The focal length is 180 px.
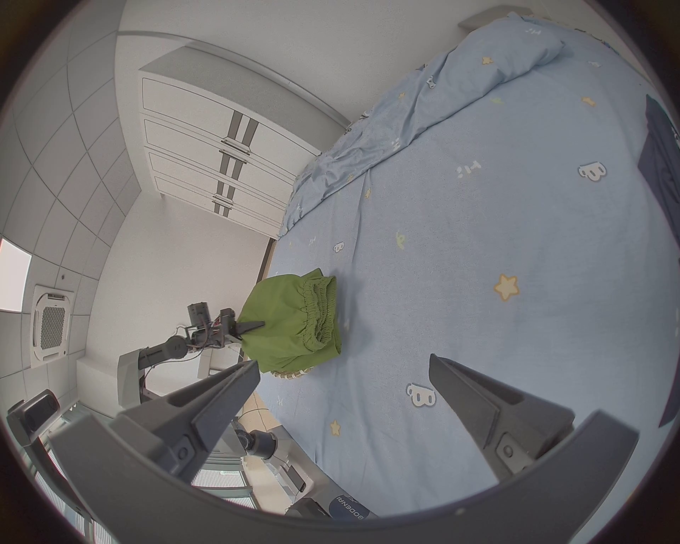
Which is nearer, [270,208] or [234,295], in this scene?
[270,208]

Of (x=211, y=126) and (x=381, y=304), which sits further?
(x=211, y=126)

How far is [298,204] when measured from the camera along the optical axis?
0.94 m

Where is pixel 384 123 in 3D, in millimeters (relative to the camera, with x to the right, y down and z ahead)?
(150, -493, 492)

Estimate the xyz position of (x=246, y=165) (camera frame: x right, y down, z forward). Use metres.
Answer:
(-0.754, -0.871, 1.262)

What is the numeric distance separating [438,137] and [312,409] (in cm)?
77.3

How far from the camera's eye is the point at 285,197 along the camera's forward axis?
1.62m

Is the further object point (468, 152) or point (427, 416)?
point (468, 152)

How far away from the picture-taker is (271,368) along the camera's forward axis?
0.40 meters

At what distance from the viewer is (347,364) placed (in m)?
0.38

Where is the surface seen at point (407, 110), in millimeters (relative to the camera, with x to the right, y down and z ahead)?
(205, -487, 420)

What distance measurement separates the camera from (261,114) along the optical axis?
871 millimetres

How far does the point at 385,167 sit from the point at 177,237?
10.882 ft

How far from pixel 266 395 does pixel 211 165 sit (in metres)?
1.76

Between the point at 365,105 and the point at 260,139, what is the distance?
2.824 feet

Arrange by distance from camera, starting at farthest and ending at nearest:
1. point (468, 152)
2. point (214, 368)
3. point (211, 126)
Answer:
point (214, 368) → point (211, 126) → point (468, 152)

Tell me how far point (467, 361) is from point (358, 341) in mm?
219

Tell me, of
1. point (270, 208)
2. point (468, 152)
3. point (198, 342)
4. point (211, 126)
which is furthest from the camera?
point (270, 208)

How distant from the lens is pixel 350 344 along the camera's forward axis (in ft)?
1.29

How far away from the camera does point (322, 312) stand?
1.314 feet

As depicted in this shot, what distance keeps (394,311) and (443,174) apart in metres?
0.30

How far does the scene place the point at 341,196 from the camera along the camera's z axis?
0.69 m

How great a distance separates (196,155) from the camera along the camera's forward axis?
44.62 inches
